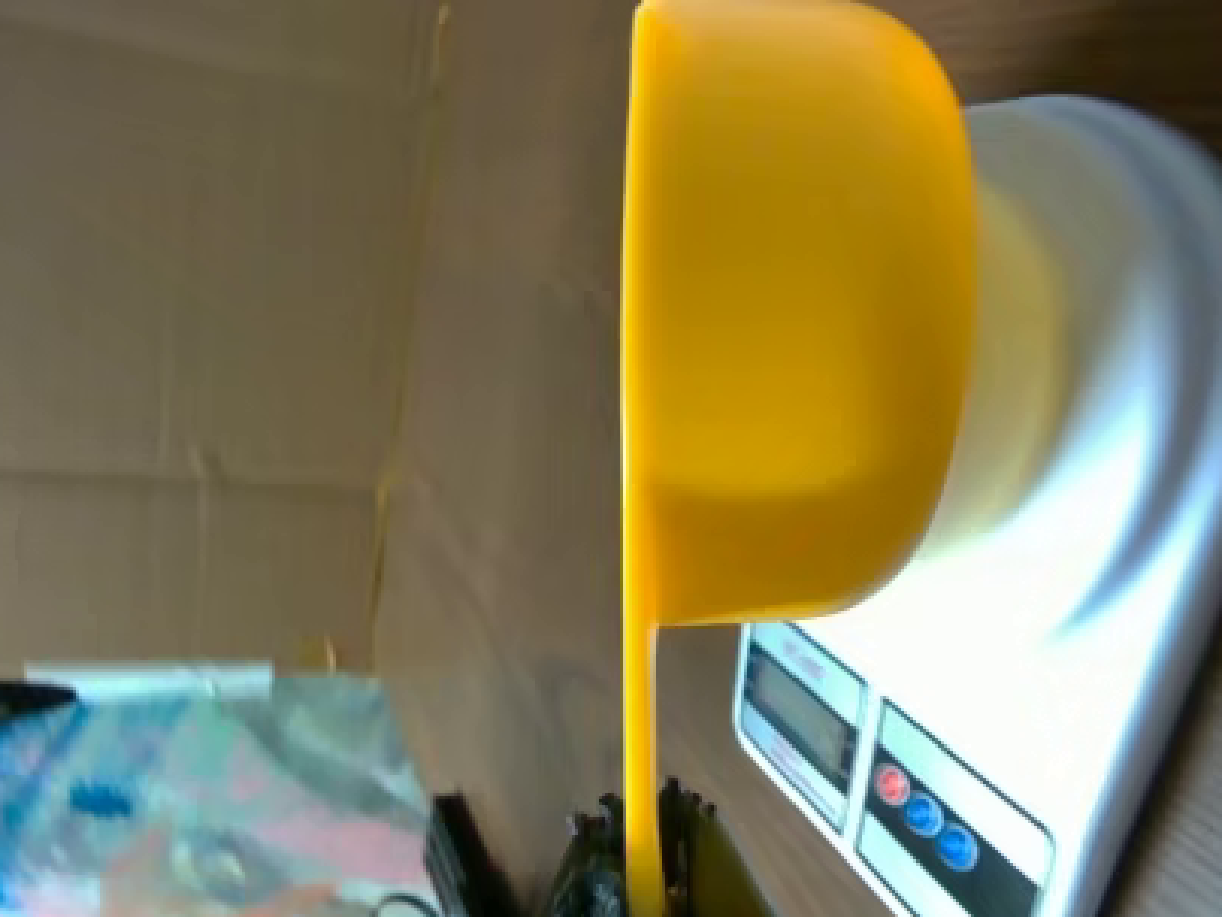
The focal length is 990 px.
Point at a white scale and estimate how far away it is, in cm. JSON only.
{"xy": [957, 709], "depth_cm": 25.5}
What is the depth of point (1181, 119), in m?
0.228
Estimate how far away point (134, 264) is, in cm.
86.4
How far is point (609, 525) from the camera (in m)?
0.514
